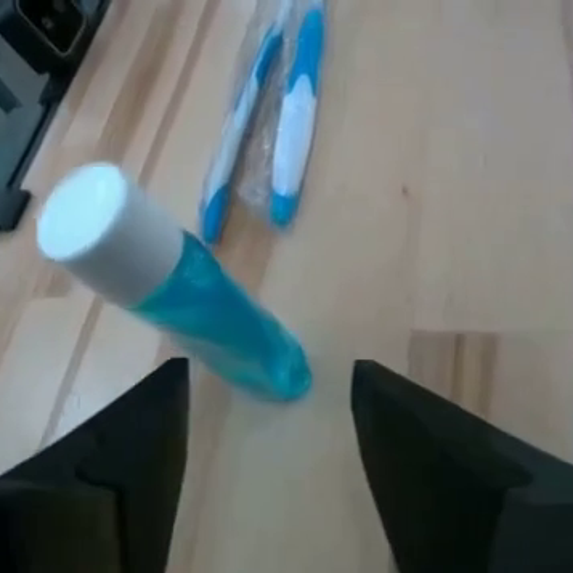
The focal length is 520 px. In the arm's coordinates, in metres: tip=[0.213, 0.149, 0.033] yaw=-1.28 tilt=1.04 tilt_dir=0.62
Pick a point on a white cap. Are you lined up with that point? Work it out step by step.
White cap: pixel (109, 235)
Where the gripper would land if it went straight down: (344, 443)
Error right in the image: about -0.012 m
Error up in the image: about 0.014 m
Image right, in the arm's axes = (cos(yaw), sin(yaw)) = (cos(-1.28), sin(-1.28)) = (0.287, -0.958)
Image up, in the arm's axes = (-sin(yaw), cos(yaw)) = (0.958, 0.287)
Move = error right * image right + error up * image up = -0.012 * (0.287, -0.958) + 0.014 * (0.958, 0.287) = (0.010, 0.016) m
Goal = tip + move = (0.213, 0.149) + (0.010, 0.016) = (0.223, 0.165) m
Length of the move = sqrt(0.010^2 + 0.016^2) = 0.019 m
Lined up (within 0.02 m)? 0.019 < 0.02, so yes
